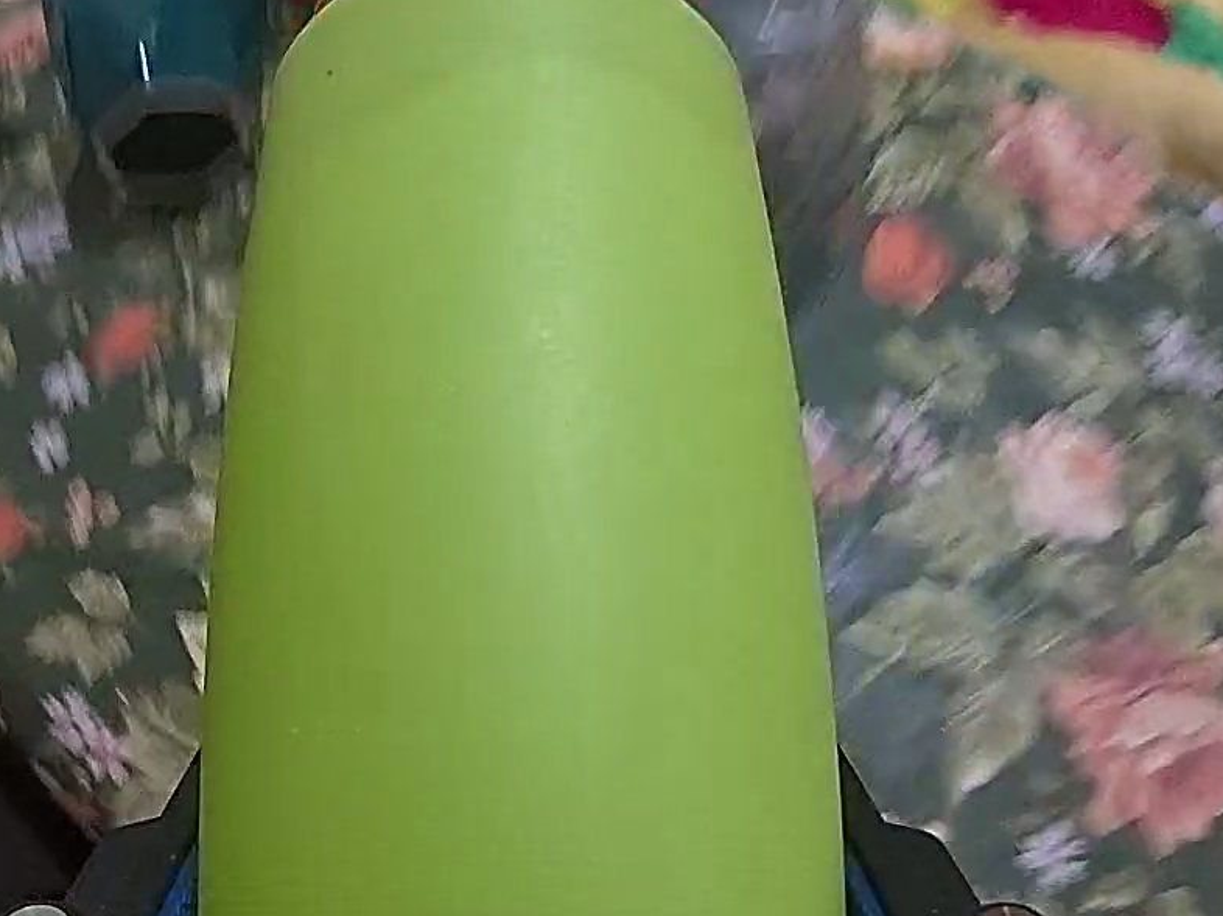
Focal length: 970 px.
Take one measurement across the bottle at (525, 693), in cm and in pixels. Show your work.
Real span ≈ 6.0 cm
Opposite edges: (205, 699), (829, 688)
Span in pixels = √((829 − 205)² + (699 − 688)²) = 624 px
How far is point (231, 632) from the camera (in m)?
0.089
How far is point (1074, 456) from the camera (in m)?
0.209
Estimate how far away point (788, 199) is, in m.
0.201
